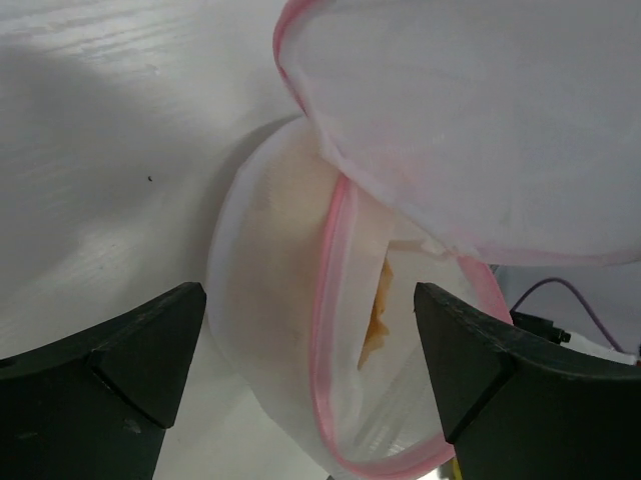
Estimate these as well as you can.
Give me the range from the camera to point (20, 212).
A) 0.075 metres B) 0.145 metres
B
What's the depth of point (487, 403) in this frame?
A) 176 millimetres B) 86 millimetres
B
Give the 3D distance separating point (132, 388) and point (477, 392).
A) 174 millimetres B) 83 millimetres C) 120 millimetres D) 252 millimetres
B
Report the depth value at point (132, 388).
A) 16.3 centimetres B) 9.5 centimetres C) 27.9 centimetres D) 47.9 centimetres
B
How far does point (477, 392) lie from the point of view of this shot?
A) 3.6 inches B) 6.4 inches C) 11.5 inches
A
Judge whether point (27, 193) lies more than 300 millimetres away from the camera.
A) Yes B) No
B
